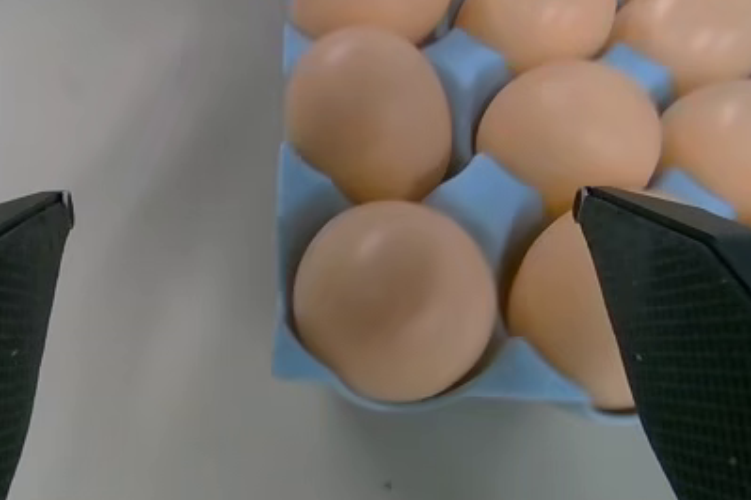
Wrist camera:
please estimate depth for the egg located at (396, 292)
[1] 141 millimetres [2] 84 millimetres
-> 1
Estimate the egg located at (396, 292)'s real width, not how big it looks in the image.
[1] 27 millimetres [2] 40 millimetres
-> 2
